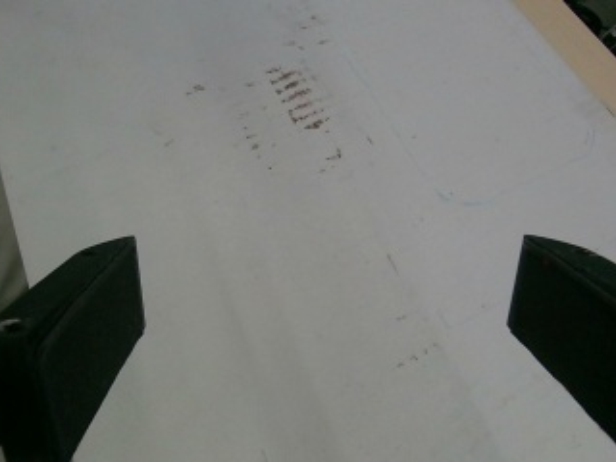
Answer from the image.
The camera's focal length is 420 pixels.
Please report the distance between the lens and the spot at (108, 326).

7.8 centimetres

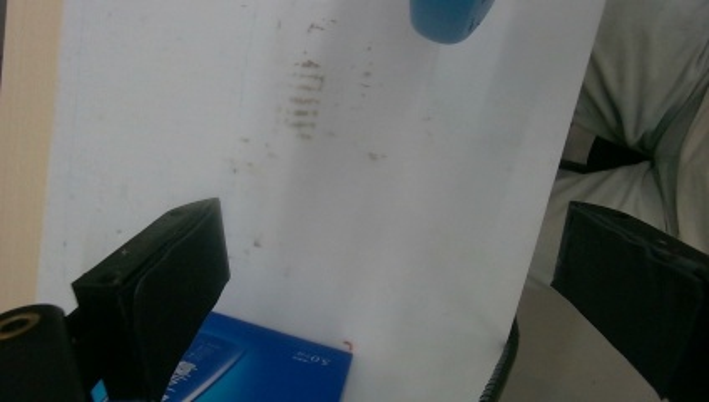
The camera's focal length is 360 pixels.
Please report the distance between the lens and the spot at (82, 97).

37.4 centimetres

